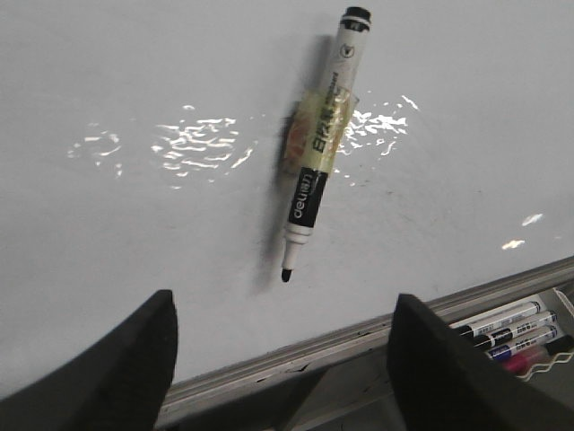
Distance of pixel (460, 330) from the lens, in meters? approx. 0.303 meters
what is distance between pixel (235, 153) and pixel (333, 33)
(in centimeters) approx. 8.0 centimeters
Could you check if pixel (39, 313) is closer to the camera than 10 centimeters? no
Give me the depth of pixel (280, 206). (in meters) approx. 0.239 meters
